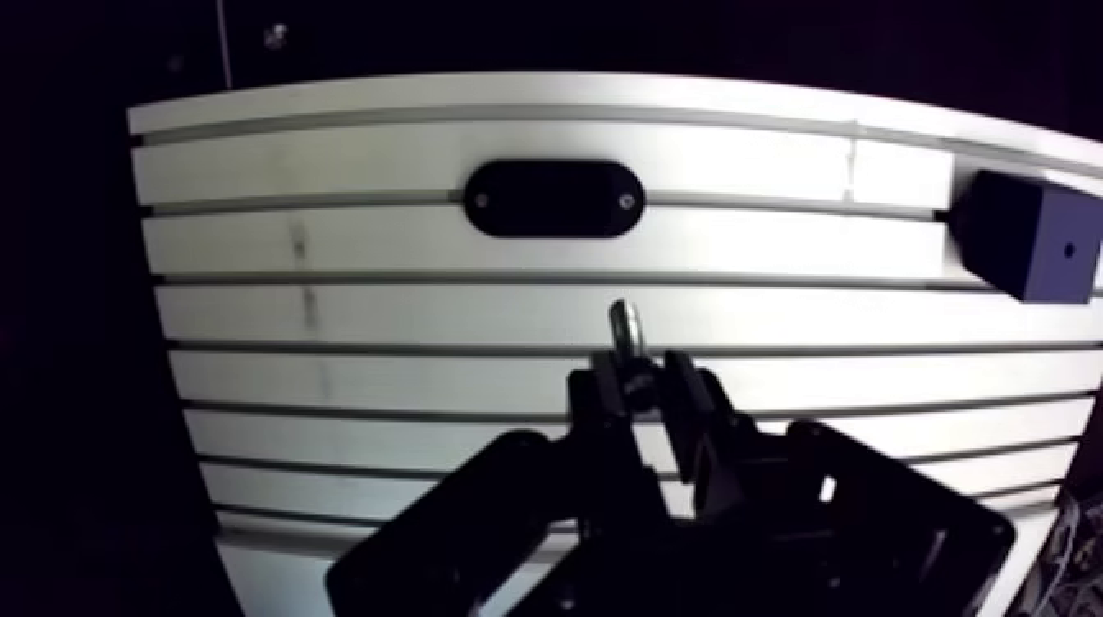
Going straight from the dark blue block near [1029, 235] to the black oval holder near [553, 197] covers 300 mm.
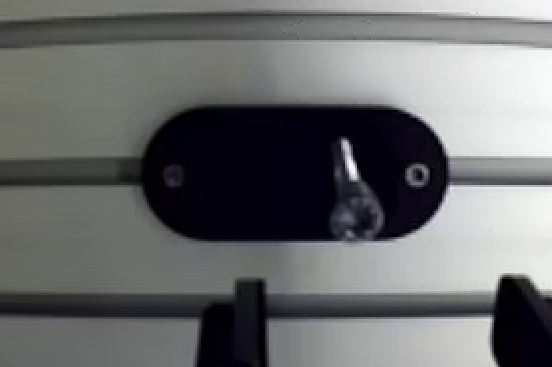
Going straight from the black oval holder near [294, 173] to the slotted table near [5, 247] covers 110 mm.
